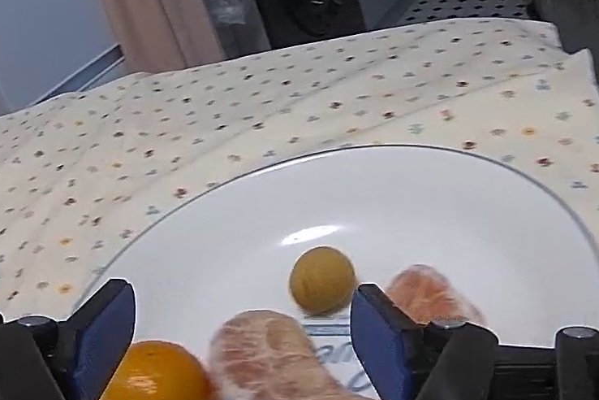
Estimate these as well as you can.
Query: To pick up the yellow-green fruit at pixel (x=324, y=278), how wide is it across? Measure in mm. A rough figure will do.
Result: 27
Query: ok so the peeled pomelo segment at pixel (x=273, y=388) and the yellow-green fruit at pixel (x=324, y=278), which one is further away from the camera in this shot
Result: yellow-green fruit
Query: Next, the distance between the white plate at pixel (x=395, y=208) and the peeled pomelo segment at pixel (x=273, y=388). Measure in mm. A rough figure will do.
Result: 107
